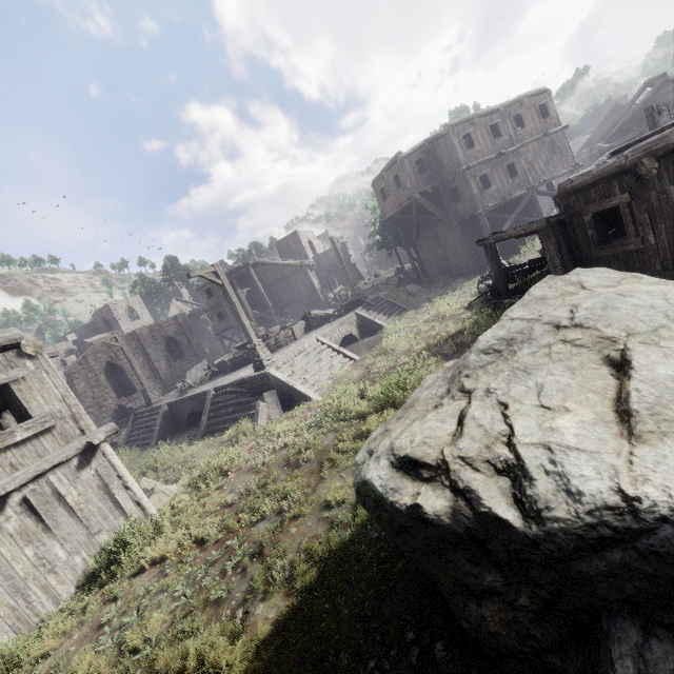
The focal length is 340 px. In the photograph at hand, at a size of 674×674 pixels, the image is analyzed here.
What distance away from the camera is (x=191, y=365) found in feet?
129

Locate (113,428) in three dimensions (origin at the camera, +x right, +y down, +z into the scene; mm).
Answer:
(-5587, 2274, 8414)

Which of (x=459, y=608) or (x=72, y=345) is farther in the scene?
(x=72, y=345)

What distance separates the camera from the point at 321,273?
172 feet

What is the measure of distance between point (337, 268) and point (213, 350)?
23.0 metres

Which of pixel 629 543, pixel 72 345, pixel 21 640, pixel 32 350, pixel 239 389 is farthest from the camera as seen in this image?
pixel 72 345

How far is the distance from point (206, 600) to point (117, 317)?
63.2m

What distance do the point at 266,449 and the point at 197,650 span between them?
5.80 m

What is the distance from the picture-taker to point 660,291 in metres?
4.69

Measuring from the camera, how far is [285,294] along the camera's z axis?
38938 mm

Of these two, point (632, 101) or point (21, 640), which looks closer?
point (21, 640)

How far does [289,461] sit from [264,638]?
14.9 feet

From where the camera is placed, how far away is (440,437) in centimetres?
332

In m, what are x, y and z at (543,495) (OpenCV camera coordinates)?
(1.60, 1.23, 2.61)

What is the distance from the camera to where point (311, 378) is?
13797 mm

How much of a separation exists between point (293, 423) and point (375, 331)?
986 cm

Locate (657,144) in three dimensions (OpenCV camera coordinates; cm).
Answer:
(697, -417, 732)

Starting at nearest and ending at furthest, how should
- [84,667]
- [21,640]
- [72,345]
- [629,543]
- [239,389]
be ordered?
[629,543] < [84,667] < [21,640] < [239,389] < [72,345]

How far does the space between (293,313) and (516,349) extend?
3582cm

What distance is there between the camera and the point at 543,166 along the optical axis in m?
23.0

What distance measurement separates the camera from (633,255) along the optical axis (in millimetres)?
8672

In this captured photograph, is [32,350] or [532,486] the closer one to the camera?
[532,486]

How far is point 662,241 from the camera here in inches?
313
